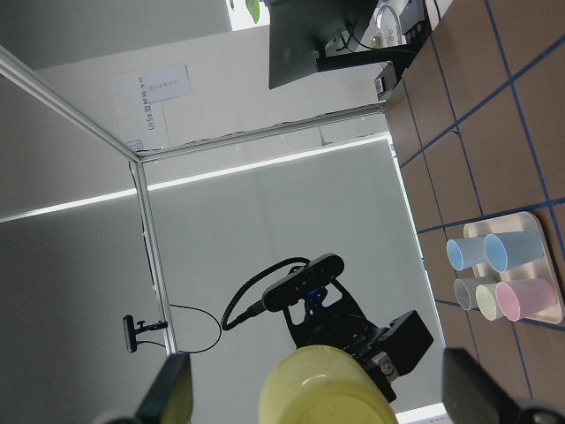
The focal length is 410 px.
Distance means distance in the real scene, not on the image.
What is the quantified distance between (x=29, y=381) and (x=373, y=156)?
2.501 m

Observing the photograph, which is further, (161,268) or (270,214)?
(270,214)

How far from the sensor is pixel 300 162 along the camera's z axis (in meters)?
2.618

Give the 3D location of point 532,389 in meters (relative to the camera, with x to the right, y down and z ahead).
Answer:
(0.565, 0.403, 0.927)

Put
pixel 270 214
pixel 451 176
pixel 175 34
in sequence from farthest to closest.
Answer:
pixel 175 34, pixel 270 214, pixel 451 176

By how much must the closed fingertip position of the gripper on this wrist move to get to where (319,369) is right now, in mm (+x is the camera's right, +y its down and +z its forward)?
(16, 69, 171)

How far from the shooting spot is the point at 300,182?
260.0 centimetres

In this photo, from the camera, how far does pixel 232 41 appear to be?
9.169 feet

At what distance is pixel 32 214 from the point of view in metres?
2.560

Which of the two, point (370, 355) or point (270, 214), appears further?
point (270, 214)

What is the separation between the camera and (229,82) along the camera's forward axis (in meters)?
2.748

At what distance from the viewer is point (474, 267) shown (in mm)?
1061

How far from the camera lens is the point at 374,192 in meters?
2.594

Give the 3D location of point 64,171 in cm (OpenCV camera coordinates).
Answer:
(-139.9, -25.6, 260.4)

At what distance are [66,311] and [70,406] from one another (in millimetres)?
554

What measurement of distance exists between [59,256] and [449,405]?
110.14 inches

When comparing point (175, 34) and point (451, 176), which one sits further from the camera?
point (175, 34)

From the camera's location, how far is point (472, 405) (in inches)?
4.83

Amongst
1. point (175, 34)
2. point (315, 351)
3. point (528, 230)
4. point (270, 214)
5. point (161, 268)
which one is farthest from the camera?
point (175, 34)

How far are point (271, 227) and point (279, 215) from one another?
0.088 meters

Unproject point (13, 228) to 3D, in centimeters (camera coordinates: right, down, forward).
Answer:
(-168.9, 10.2, 255.2)

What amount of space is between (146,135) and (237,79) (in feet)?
2.324

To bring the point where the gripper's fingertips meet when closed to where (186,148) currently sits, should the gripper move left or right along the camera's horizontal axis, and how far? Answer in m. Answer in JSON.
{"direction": "left", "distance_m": 0.366}

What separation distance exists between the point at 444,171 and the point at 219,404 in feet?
6.399

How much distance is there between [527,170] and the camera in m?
0.780

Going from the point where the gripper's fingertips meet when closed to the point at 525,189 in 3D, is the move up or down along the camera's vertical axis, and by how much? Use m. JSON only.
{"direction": "up", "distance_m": 0.102}

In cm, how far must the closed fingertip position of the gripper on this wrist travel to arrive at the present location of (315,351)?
21.2
